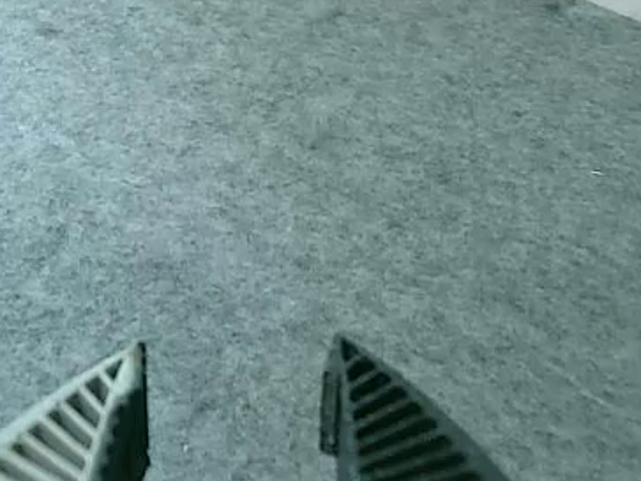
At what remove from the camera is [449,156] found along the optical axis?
1.049 ft

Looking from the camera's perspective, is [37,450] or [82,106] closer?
[37,450]

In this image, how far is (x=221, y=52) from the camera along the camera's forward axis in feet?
1.13

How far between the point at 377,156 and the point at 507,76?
0.08m

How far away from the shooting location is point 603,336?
10.80 inches

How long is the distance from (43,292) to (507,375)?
15.2 centimetres

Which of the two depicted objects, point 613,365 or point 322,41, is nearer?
point 613,365

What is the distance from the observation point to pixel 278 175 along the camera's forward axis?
0.30 m

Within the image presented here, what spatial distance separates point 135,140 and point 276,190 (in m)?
0.06

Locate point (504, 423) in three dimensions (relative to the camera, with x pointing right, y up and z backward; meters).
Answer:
(0.055, -0.055, -0.249)

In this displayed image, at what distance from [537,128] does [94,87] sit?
0.18m

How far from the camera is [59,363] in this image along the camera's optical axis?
0.24 meters

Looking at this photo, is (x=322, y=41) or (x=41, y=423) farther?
(x=322, y=41)

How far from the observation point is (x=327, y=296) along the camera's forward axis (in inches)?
10.62

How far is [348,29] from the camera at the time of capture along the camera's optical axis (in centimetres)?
36.5

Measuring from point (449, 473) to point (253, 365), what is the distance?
0.16 metres

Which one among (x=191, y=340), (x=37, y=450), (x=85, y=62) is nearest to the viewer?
(x=37, y=450)

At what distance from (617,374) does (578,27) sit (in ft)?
0.61

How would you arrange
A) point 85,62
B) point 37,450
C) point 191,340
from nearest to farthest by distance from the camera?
point 37,450
point 191,340
point 85,62

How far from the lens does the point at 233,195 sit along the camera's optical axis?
0.962 ft

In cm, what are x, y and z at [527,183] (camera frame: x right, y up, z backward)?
(7.8, 2.2, -31.6)

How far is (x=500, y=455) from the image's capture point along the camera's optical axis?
0.24 m

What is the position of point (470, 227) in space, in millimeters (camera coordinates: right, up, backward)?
(54, 5, -297)
